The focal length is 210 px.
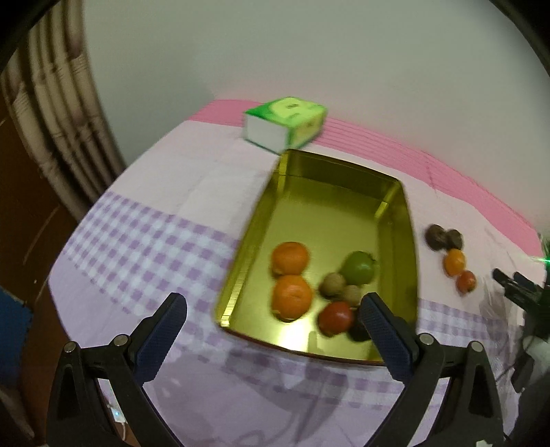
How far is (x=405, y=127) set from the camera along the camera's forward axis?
387 millimetres

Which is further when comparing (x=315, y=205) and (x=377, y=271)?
(x=315, y=205)

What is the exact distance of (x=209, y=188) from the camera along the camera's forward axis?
0.946 feet

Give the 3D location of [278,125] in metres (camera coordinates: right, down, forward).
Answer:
(0.007, -0.170, 0.300)

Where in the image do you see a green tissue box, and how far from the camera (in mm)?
(285, 123), 293 mm

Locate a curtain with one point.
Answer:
(51, 137)

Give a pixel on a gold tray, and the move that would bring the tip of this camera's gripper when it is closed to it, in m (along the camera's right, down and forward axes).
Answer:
(409, 240), offset (0.155, -0.027, 0.077)

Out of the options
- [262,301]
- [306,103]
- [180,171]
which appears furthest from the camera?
[306,103]

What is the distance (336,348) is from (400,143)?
1.536ft

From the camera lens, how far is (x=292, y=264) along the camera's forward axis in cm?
19.8

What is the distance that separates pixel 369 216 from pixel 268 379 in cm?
23.7

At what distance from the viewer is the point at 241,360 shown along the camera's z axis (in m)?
0.17

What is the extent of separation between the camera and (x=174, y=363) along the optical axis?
6.33 inches

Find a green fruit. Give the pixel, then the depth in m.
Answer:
(359,268), 0.197 m

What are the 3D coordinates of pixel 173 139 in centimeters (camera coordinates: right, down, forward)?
(-20.6, -19.4, 37.0)

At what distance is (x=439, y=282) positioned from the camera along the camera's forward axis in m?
0.22

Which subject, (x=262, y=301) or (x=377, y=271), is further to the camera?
(x=377, y=271)

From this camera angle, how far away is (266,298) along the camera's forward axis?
0.21 meters

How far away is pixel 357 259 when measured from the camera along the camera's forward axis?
0.20m

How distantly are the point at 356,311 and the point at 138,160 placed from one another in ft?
1.41

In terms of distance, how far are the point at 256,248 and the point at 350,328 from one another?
0.13m
